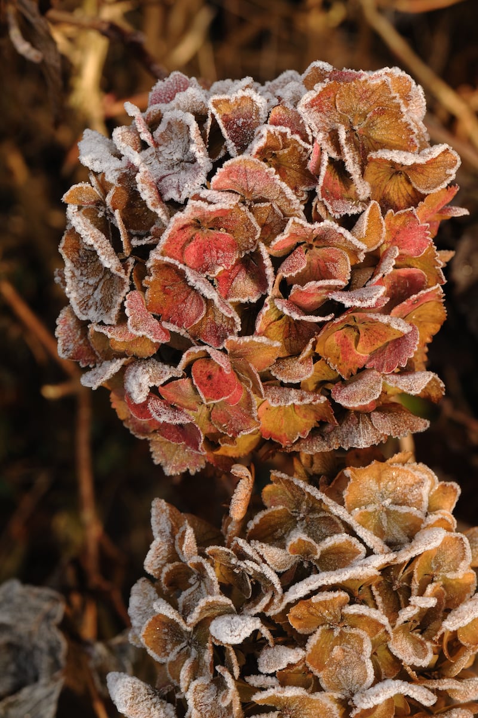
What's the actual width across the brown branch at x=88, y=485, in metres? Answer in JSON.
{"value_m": 0.007}
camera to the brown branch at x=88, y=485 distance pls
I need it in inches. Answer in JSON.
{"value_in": 17.9}
